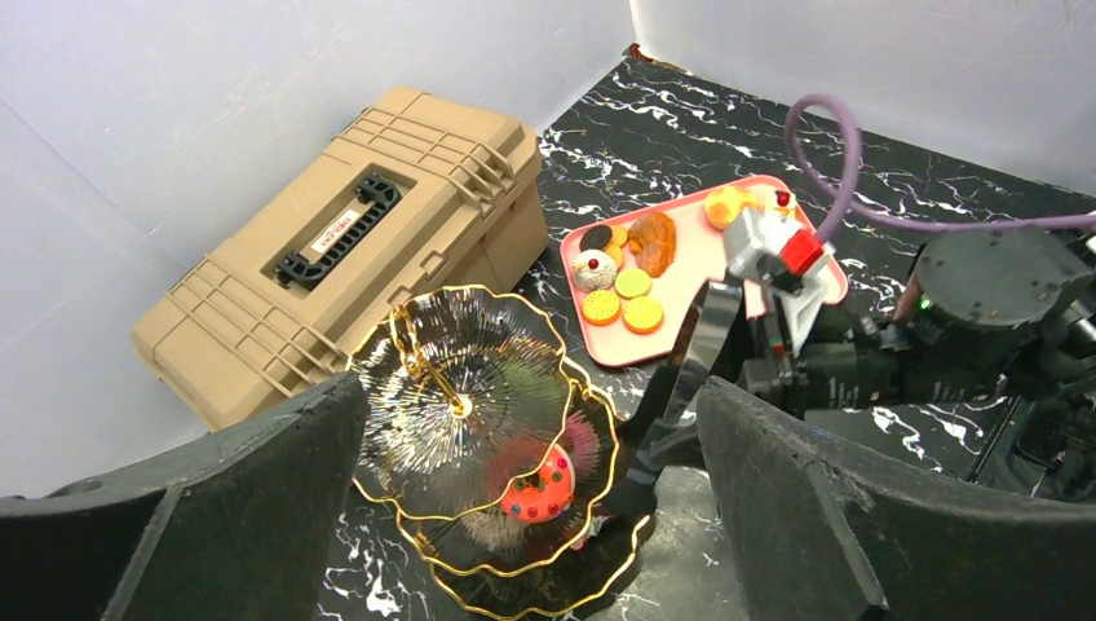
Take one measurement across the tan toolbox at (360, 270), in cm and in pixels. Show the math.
Physical size ≈ 42.4 cm
Edge pixels: (202, 417), (520, 123)
Size in pixels = sqrt((520 - 202)^2 + (417 - 123)^2) = 433 px
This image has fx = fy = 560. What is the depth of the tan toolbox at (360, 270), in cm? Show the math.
Depth = focal length * physical size / size in pixels = 560 * 42.4 / 433 = 54.8 cm
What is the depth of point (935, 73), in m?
0.679
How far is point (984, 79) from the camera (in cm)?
64.7
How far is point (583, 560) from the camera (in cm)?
53.1
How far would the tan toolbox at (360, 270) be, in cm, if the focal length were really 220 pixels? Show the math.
Depth = focal length * physical size / size in pixels = 220 * 42.4 / 433 = 21.5 cm
